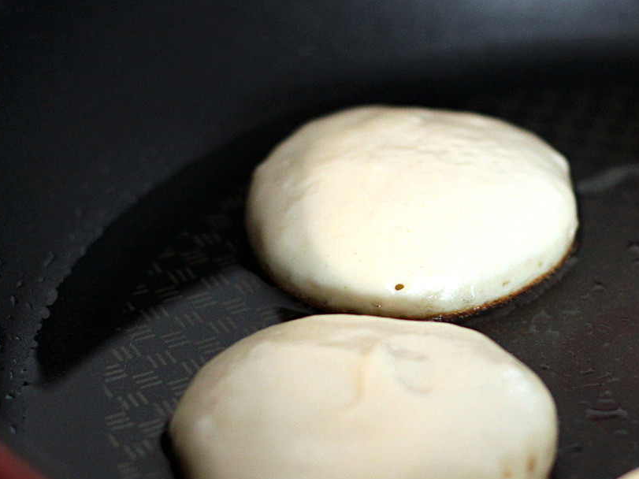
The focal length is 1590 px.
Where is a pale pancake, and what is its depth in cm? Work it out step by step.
Location: (365, 446)
Opposite edges: (176, 453), (552, 439)
Size in the image = √((552 - 176)² + (453 - 439)²) = 376 px
Real size ≈ 7.3 cm
Distance from the camera = focal length × real size / size in the image = 1590 × 7.3 / 376 = 30.9 cm
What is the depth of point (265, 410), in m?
0.314
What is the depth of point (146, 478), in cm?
31.8
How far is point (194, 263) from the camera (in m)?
0.372
